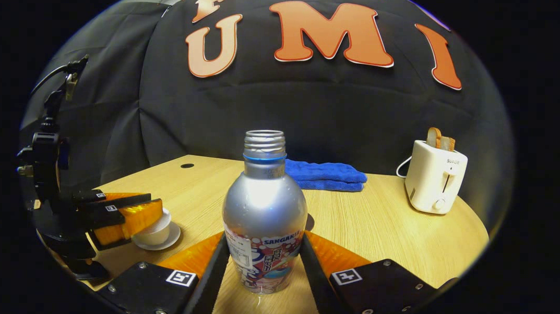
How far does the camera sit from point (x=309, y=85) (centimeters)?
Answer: Around 43.0 cm.
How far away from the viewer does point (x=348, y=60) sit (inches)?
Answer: Roughly 14.0 in.
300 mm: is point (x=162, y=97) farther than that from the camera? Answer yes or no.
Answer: yes
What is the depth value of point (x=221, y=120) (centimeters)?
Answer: Close to 56.1 cm.
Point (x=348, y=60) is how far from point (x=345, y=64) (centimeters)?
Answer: Roughly 1.8 cm in a straight line.
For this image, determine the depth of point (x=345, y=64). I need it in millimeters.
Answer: Somewhere near 366 mm.
